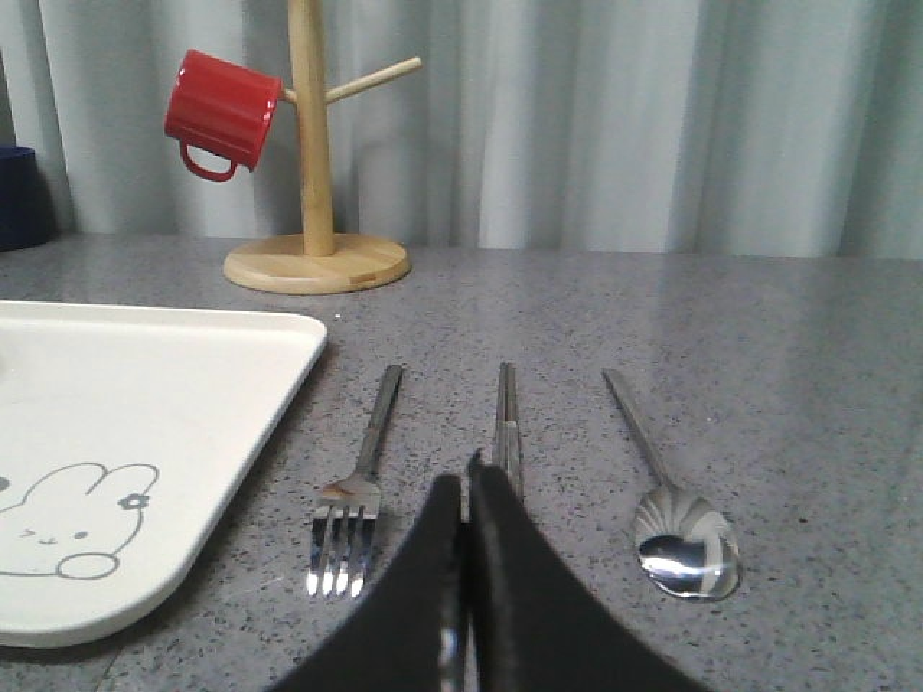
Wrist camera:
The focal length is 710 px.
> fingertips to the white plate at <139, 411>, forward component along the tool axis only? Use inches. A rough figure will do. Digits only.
9
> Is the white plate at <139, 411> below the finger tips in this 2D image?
no
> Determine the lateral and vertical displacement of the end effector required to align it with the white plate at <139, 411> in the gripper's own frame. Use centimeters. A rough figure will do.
left by 16, down by 9
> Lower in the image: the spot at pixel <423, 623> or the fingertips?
the spot at pixel <423, 623>
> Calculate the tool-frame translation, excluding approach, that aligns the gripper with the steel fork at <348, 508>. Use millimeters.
left by 44, down by 82
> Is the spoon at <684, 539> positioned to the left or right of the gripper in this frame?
right
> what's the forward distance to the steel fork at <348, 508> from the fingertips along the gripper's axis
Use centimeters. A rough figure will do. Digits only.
12
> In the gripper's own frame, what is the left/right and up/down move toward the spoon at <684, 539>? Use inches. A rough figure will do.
right by 3, down by 4
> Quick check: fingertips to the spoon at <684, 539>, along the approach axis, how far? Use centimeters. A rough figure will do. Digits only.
12
